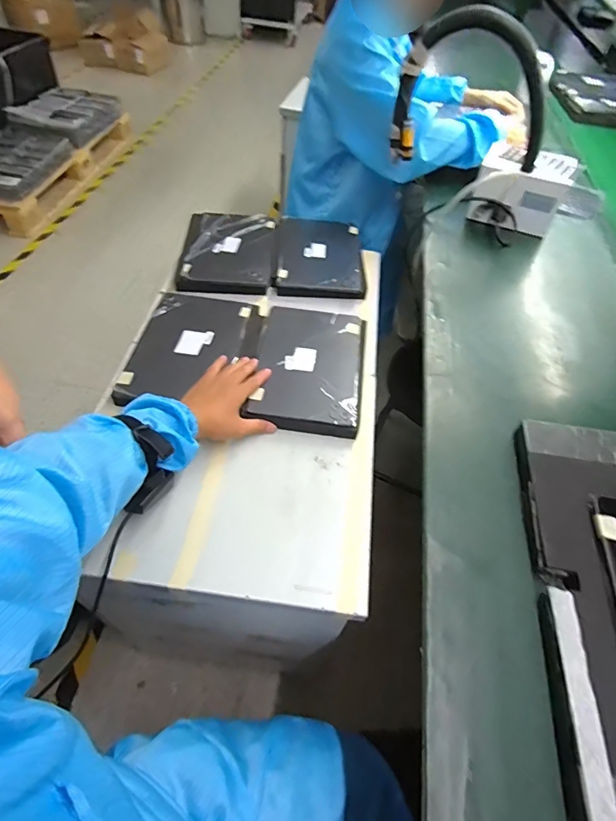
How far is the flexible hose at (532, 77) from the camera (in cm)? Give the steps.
Endpoints: (523, 25), (524, 171)
Physical size ≈ 25.9 cm
Size in pixels = sqrt((524 - 523)^2 + (171 - 25)^2) = 146 px
Focal length ≈ 440 px
Depth = focal length * physical size / size in pixels = 440 * 25.9 / 146 = 78.1 cm
